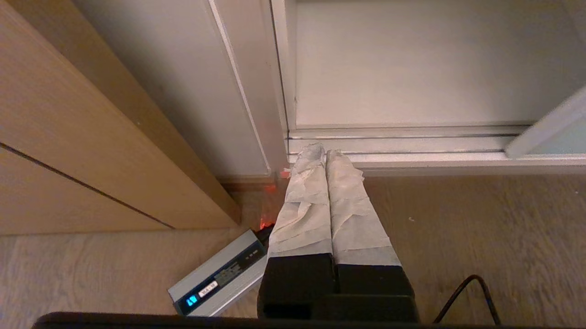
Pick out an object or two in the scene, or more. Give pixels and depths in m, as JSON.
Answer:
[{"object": "ribbed floor track", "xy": [412, 146], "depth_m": 0.678}, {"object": "wooden floor", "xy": [480, 237], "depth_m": 0.653}, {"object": "grey power brick", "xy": [219, 278], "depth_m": 0.568}]

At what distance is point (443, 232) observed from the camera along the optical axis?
659mm

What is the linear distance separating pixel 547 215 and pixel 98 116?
2.872 feet

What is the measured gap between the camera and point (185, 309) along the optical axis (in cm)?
54.0

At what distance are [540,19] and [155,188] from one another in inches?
40.82

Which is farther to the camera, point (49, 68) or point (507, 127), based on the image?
point (507, 127)

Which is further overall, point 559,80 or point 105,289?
point 559,80

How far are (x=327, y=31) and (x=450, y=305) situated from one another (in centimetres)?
70.8

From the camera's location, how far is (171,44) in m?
0.35

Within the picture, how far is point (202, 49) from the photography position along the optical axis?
0.36 m

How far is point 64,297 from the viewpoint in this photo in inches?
23.52

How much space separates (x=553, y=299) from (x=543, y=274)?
46mm

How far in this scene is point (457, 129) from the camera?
693mm

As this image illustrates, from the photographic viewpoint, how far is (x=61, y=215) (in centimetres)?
55.7

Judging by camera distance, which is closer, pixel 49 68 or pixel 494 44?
pixel 49 68

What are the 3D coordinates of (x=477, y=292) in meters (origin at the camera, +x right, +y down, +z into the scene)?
(0.377, 0.255, 0.606)

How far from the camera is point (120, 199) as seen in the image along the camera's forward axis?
48.8cm

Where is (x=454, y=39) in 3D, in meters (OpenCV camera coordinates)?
(0.430, -0.345, 0.789)
